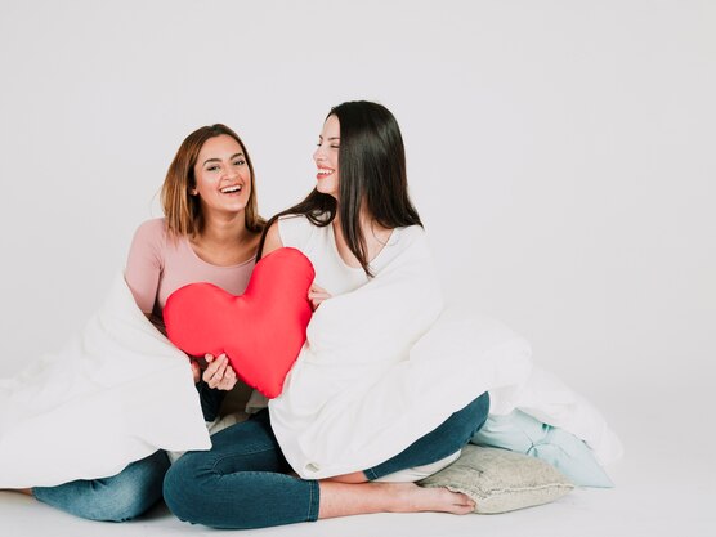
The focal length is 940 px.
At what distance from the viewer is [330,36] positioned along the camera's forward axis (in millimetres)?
4680

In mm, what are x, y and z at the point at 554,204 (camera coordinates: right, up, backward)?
(994, 326, -4764)

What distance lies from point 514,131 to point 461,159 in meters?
0.31

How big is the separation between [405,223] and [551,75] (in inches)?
87.5

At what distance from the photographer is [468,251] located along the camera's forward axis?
4.63 m

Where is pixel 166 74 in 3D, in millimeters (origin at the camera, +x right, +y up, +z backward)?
(-921, 937, -4536)

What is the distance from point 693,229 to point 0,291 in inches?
133

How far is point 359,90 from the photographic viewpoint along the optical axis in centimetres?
463

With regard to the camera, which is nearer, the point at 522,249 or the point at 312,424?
the point at 312,424

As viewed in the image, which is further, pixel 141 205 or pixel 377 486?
pixel 141 205

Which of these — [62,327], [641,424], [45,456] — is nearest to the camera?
[45,456]

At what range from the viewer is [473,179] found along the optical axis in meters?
4.72

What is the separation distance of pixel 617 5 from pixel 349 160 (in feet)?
8.63

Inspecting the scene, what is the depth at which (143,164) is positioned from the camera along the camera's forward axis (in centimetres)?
442

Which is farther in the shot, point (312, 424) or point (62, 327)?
point (62, 327)

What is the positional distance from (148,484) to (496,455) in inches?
39.7

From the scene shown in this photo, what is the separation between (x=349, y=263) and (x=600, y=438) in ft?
3.29

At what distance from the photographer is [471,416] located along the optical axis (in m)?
2.64

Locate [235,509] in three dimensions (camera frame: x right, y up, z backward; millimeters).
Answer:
(-321, -628, -2456)

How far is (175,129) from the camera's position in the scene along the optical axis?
4497 mm

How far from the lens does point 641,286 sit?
4.62 m

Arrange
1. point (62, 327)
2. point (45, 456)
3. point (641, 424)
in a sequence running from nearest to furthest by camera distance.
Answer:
1. point (45, 456)
2. point (641, 424)
3. point (62, 327)

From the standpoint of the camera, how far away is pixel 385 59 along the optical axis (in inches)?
186
